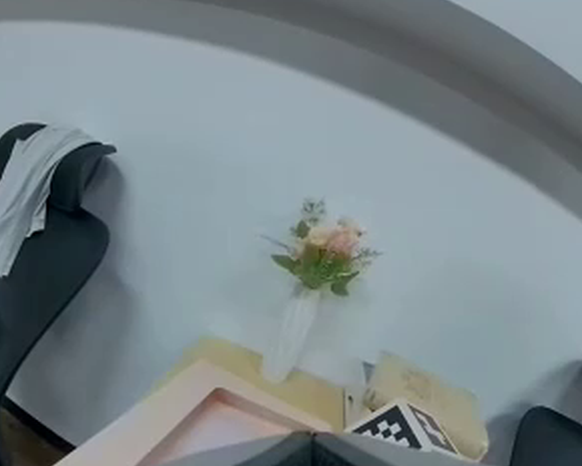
### which of the spot at (x=312, y=320) and the spot at (x=191, y=342) does the camera see from farther away
spot at (x=191, y=342)

### i need the depth for the spot at (x=51, y=141)
(in meters) Digits only.
0.596

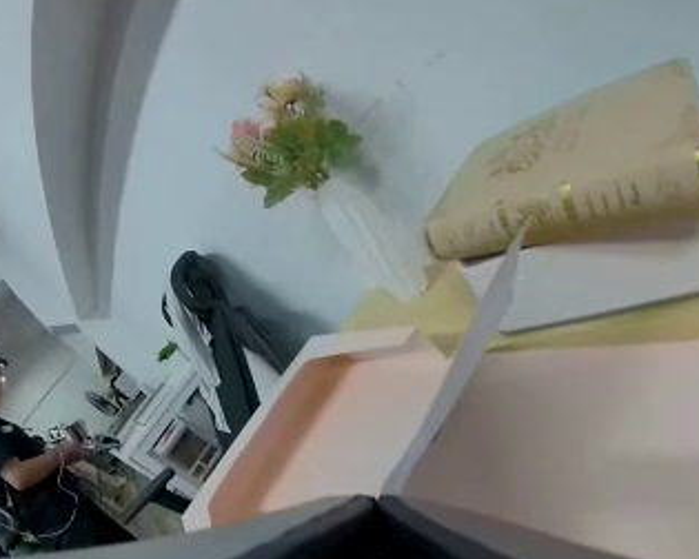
### which of the spot at (x=591, y=371) and the spot at (x=622, y=163) does the camera see from farther away
spot at (x=591, y=371)

### i need the depth for the spot at (x=356, y=462)
(in meters) Digits only.
0.310

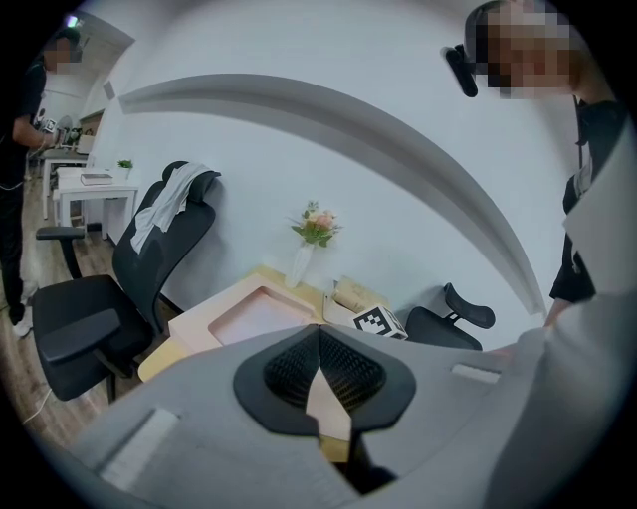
### which of the spot at (x=422, y=144) and the spot at (x=316, y=363) does the camera see from farther away
spot at (x=422, y=144)

### i need the depth for the spot at (x=267, y=192)
(in meters) Digits only.
0.633

